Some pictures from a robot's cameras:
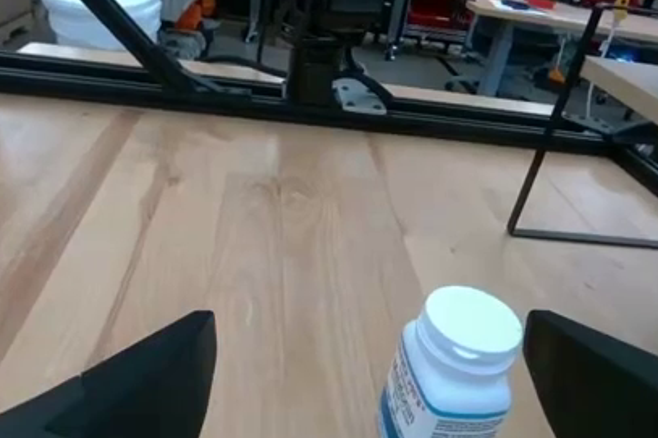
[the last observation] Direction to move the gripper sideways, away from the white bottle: left.
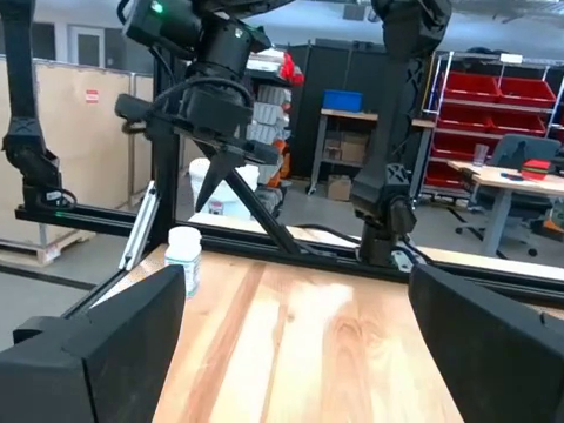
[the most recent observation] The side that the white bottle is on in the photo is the left.
